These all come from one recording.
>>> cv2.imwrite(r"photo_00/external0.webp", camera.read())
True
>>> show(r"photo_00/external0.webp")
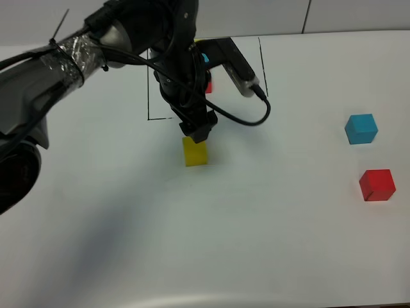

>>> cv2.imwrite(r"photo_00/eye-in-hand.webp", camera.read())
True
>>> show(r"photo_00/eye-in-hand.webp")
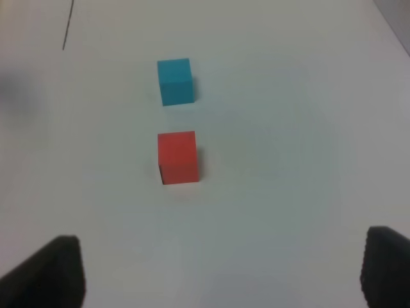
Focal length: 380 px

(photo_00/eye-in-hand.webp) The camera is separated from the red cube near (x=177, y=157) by 388 mm.
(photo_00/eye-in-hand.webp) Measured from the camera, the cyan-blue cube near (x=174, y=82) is 459 mm away.
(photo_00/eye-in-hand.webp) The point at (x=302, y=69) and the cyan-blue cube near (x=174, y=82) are 182 mm apart.
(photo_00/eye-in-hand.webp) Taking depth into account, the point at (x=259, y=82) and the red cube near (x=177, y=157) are 187 mm apart.
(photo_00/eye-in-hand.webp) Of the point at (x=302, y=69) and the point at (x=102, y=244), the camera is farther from the point at (x=302, y=69).
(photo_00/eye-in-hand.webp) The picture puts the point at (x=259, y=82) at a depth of 512 mm.
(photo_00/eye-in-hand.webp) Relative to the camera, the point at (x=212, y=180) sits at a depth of 417 mm.
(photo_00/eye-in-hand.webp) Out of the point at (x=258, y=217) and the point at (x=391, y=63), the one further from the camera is the point at (x=391, y=63).
